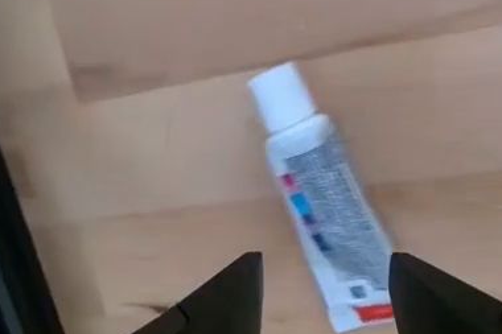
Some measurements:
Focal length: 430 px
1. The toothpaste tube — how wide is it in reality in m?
0.025 m wide.
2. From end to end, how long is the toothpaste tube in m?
Around 0.104 m long.
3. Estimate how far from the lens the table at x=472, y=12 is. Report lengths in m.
Around 0.132 m.
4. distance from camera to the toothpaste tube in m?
0.146 m, roughly.
